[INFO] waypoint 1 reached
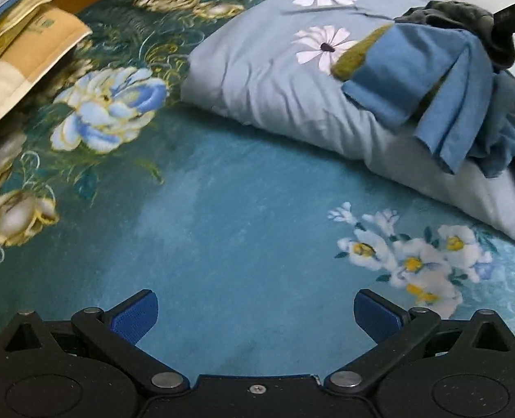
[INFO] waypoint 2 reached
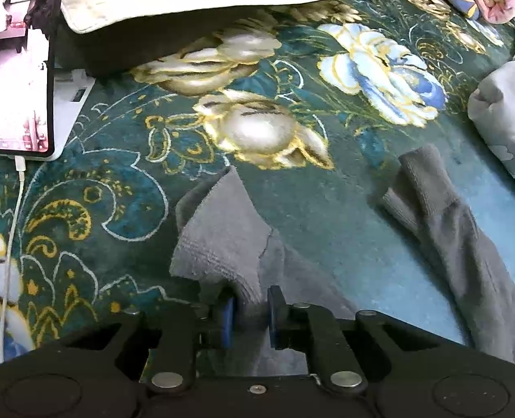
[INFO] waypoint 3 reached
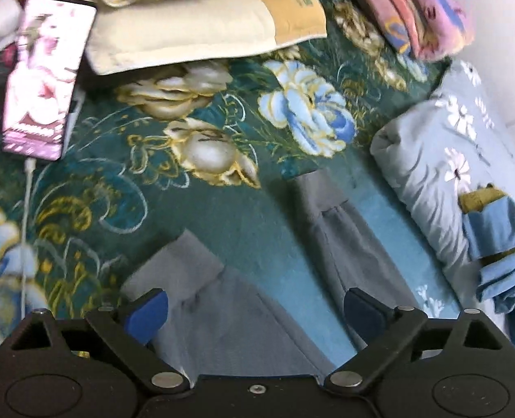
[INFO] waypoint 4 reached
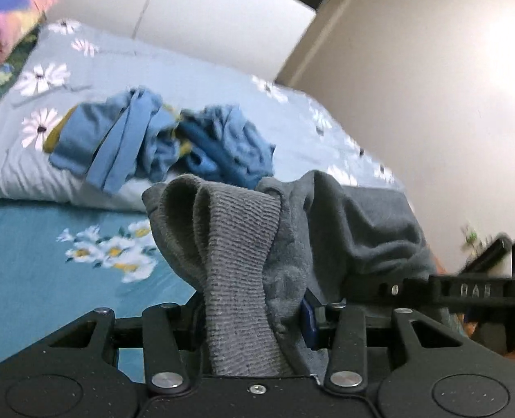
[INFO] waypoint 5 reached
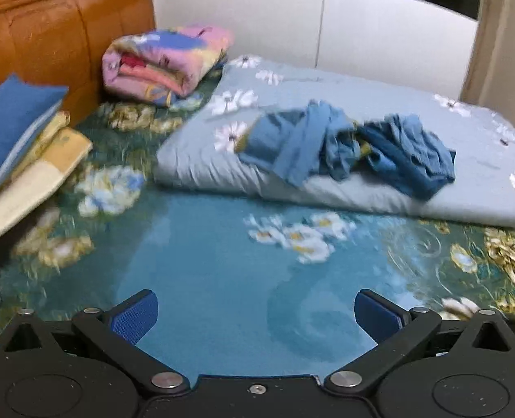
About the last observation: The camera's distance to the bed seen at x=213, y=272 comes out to 546 mm.
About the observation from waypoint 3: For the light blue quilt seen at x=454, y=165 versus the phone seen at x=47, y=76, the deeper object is the light blue quilt.
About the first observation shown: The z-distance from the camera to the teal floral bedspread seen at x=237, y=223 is 330 mm.
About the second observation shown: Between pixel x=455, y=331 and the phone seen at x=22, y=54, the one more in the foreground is the phone seen at x=22, y=54.
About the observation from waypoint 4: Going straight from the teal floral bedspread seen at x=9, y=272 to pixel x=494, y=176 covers 2499 mm.
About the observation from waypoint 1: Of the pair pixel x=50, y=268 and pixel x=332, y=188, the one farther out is pixel x=332, y=188.
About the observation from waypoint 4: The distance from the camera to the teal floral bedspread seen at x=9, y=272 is 370 mm.
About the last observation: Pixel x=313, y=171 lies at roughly 678 mm from the camera.
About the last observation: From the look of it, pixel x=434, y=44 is 1508 mm from the camera.
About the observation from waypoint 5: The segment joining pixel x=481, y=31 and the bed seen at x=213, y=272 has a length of 3923 mm.
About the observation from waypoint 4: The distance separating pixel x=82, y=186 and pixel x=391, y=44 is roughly 2955 mm.
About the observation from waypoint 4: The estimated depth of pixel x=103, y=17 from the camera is 1311 mm.
